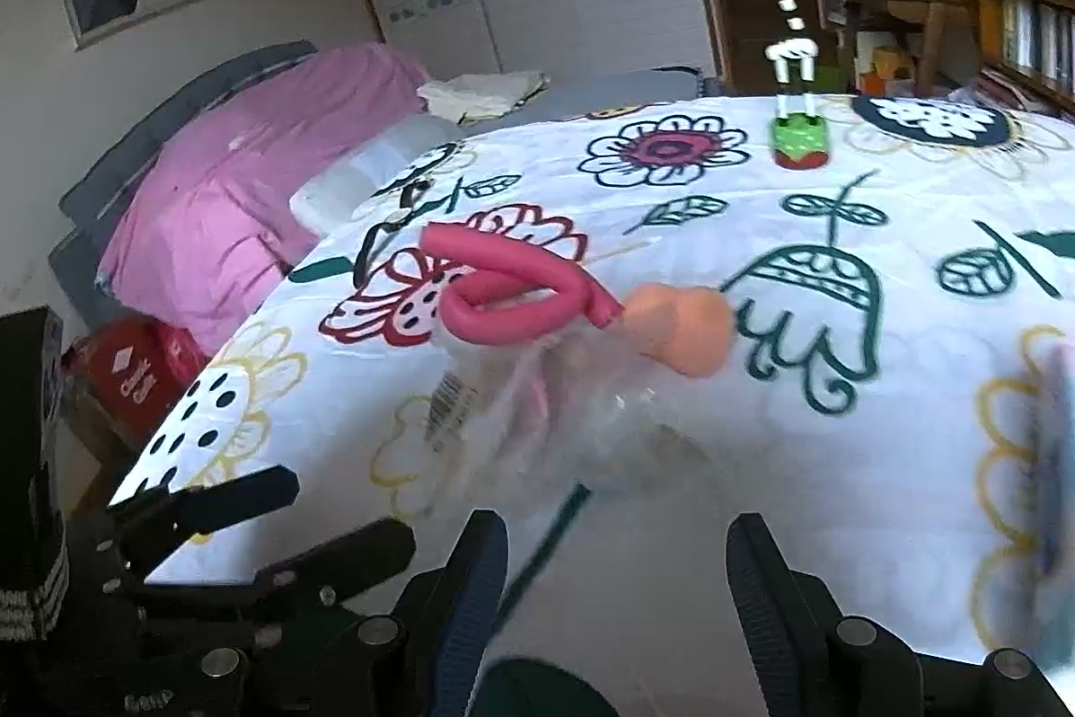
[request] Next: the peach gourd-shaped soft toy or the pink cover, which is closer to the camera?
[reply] peach gourd-shaped soft toy
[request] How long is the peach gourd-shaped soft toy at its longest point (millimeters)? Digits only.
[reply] 50
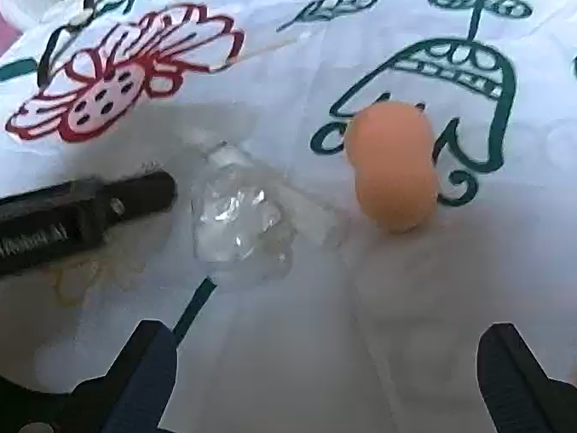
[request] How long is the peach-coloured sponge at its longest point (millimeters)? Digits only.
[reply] 55
